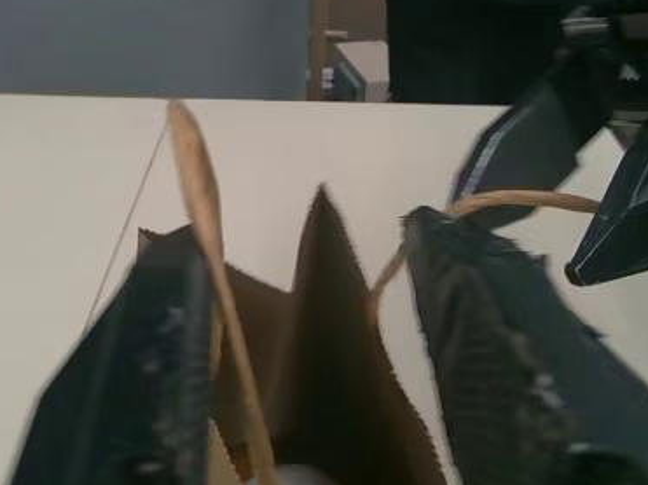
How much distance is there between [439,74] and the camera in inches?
37.73

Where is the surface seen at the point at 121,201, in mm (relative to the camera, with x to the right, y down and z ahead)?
(-148, -30, 494)

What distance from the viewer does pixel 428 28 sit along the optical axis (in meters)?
0.930

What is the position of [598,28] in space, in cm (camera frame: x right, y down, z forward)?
(7.2, -5.6, 18.3)

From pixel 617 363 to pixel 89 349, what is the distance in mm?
53

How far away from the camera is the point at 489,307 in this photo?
0.246ft

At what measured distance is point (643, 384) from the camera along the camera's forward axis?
71 mm

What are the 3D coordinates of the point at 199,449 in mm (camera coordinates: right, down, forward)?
(-12, 21, 70)

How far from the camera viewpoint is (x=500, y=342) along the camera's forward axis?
7.2cm

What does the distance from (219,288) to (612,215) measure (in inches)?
3.27

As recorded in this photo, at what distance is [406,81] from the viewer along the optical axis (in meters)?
0.990

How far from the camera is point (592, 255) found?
13.9 cm

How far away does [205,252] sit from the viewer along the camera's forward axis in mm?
90

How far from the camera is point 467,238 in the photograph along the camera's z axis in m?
0.090
